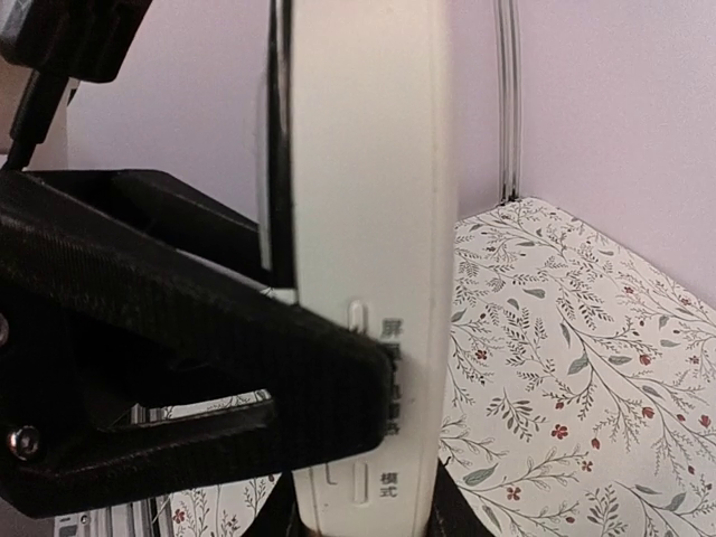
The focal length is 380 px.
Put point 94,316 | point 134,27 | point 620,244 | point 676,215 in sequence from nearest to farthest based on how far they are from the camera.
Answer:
point 94,316 < point 134,27 < point 676,215 < point 620,244

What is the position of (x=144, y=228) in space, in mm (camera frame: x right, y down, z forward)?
(-56, -10, 88)

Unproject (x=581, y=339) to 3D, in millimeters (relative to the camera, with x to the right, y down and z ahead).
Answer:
(262, 87, 395)

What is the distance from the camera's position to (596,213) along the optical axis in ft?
1.826

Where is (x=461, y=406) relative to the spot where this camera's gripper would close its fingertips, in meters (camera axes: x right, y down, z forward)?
(0.101, 0.089, 0.265)

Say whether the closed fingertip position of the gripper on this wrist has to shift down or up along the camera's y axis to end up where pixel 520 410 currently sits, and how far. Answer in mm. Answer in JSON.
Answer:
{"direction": "down", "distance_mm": 91}

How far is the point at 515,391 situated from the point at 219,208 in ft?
1.194

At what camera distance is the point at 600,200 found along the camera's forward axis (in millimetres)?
543

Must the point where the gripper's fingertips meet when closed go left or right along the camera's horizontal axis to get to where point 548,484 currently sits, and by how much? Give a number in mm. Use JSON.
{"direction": "right", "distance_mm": 165}

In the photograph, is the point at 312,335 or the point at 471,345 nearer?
the point at 312,335

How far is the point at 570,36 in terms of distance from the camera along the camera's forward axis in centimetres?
46.0

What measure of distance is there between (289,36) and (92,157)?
0.544 m

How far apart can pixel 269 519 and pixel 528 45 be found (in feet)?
2.357

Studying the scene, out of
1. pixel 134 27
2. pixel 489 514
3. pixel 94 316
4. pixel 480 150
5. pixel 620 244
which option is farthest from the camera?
pixel 480 150

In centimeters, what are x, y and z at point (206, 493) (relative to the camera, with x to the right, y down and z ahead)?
(-15.0, 22.3, 30.7)

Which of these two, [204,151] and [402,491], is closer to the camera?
[402,491]

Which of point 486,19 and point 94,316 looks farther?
point 486,19

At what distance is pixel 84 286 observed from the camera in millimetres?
39

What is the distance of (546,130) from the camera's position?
594 mm

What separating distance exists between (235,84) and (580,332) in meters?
0.548

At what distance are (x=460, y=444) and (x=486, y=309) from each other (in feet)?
0.634

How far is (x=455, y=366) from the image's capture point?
402 millimetres

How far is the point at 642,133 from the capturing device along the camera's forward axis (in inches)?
16.52

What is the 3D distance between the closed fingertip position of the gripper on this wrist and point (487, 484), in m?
0.261

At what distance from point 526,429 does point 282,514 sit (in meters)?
0.332

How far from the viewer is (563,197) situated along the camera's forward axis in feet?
2.029

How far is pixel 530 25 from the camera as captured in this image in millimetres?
516
